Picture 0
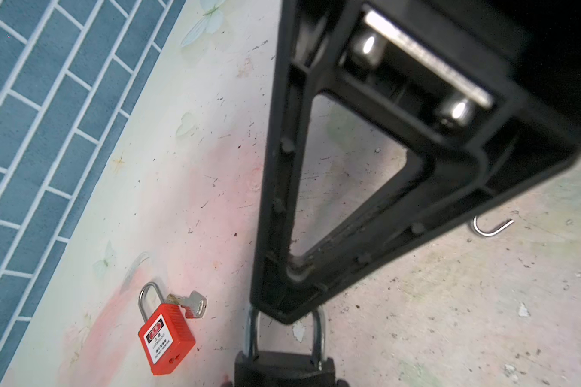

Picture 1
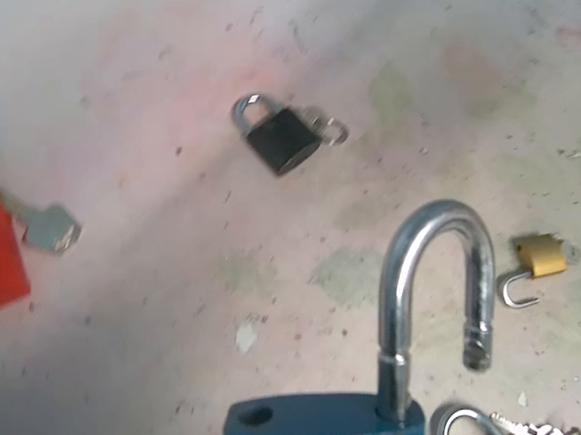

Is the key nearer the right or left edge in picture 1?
Left
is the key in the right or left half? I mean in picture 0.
Left
